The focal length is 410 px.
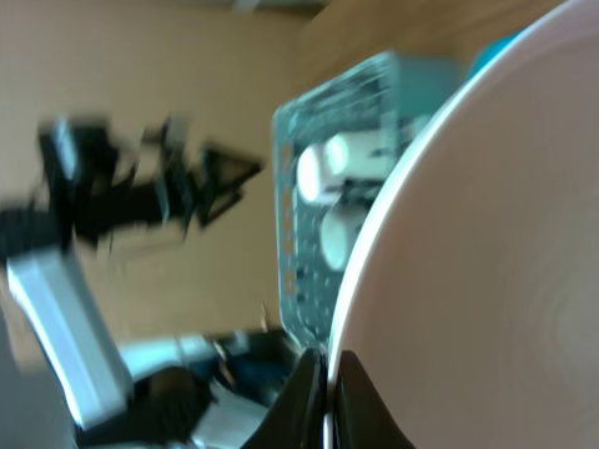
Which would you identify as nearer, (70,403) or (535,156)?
(535,156)

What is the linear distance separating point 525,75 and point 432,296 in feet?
0.212

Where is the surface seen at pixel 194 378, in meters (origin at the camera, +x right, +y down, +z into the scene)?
(-0.120, 0.177, 0.474)

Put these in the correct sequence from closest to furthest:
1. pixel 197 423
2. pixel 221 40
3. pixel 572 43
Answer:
1. pixel 572 43
2. pixel 197 423
3. pixel 221 40

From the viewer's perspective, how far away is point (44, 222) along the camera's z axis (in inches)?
16.47

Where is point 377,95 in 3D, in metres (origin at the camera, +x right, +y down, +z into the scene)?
(0.099, -0.163, 0.505)

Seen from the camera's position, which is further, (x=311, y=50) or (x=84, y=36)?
(x=311, y=50)

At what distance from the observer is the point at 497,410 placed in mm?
127

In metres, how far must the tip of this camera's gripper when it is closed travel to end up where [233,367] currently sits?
0.470

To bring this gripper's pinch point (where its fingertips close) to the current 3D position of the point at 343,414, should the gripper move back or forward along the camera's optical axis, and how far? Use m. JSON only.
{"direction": "back", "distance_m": 0.030}

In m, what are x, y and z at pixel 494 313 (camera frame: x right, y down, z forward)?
(0.060, 0.027, 0.120)

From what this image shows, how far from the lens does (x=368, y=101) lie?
1.750 feet

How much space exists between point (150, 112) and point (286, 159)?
317mm

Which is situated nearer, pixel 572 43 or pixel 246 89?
pixel 572 43

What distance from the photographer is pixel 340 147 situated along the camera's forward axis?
548 millimetres

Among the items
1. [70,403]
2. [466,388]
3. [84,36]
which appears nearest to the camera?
[466,388]

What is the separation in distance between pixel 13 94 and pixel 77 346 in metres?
0.615

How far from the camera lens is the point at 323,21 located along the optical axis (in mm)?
872

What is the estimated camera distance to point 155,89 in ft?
2.914

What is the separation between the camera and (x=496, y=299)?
0.119 meters

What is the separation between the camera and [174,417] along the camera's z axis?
46.8cm

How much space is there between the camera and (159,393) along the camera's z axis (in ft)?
1.513

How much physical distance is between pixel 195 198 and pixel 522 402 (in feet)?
1.312

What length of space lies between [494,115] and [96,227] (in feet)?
1.416

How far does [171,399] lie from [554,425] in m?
0.427

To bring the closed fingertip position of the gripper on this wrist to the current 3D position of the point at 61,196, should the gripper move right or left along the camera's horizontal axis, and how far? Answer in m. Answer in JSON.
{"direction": "left", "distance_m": 0.245}

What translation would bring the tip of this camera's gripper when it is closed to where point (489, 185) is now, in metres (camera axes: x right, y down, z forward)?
(0.047, -0.046, 0.016)
